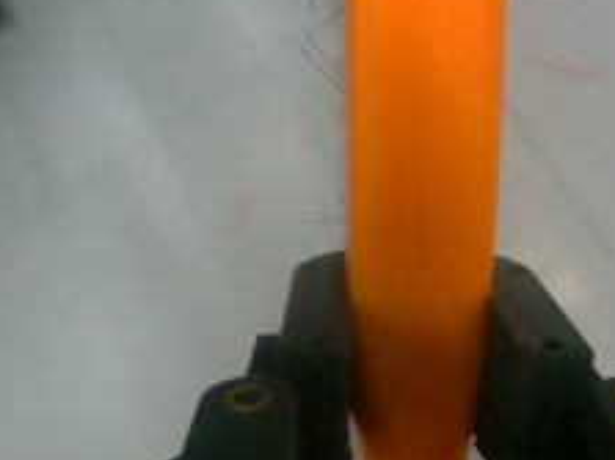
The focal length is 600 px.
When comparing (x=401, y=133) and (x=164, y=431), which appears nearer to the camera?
(x=401, y=133)

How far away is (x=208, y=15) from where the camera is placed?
202mm

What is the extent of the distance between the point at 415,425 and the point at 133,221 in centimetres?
12.9

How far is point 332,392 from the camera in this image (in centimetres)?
7.5

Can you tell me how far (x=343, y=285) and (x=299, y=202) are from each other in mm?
81

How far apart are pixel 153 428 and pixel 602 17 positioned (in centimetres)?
16.7

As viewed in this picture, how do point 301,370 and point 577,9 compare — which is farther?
point 577,9

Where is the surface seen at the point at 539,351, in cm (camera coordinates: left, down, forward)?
(-2.9, 1.5, 7.2)

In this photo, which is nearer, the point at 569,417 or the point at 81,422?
the point at 569,417

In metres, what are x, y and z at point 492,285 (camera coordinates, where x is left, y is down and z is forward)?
(-0.029, 0.009, 0.091)

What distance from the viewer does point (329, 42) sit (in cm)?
18.5

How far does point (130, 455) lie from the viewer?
0.560ft

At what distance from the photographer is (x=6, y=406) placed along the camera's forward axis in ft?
0.62

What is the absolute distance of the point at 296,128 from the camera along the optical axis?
18.1cm

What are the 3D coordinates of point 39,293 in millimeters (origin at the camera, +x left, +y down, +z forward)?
(85, 21, 197)

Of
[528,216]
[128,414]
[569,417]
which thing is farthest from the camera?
[128,414]

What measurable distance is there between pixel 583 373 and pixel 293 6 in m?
0.15

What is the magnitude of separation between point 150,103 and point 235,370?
9.2 cm

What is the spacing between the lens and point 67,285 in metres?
0.19

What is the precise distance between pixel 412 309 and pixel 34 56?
0.19m

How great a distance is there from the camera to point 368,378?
0.295ft

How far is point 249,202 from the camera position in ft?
0.59

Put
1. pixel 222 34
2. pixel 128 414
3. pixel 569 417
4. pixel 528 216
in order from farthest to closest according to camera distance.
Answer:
1. pixel 222 34
2. pixel 128 414
3. pixel 528 216
4. pixel 569 417
